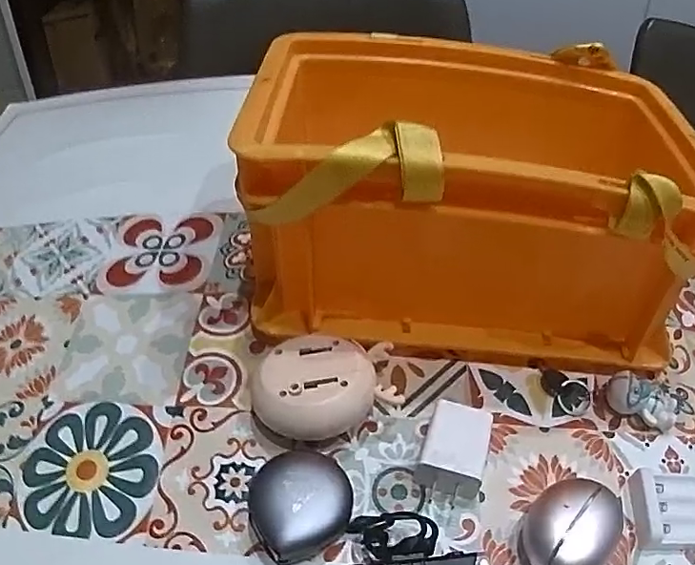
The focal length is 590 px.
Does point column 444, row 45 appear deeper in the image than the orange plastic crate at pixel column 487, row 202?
yes
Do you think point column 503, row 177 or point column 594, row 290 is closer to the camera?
point column 503, row 177
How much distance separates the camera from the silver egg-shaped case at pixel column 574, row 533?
~0.262 m
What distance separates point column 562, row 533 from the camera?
~0.263 m
